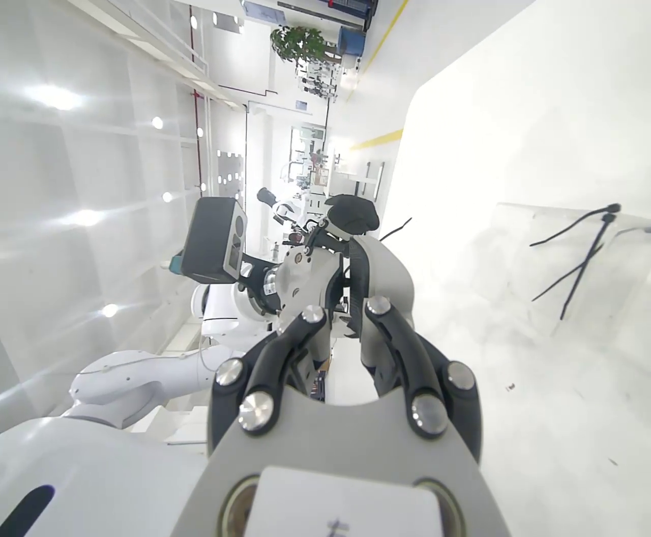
**Say whether the spot at pixel column 274, row 269 is located less than 14 cm from the camera that shot this.**
No

**Let me know whether the spot at pixel column 86, row 453 is farther from the camera than 20 cm.**
Yes

**What is the true 3D distance from the spot at pixel column 86, row 453 to the spot at pixel column 366, row 337? Use centimetres. Roughly is fine. Leave out the unit.**
47

**Estimate how far the spot at pixel column 301, row 33 lies from the spot at pixel column 274, row 269 in the physical scene. Use centimetres. Roughly is fine. Leave out the unit.**
575

**Is the spot at pixel column 393, row 268 out past 17 cm from the camera?**
No

**Measured from the camera, is the spot at pixel column 301, row 33 farther than the spot at pixel column 589, row 469?**
Yes

**How far is the spot at pixel column 366, row 337 from me, looking through this camera? Use centimetres. Roughly is fine. Leave out the unit.**
9

**What's the depth of the spot at pixel column 217, row 193 in this frame? Use centimetres. Roughly is fine. Leave out the unit.**
662

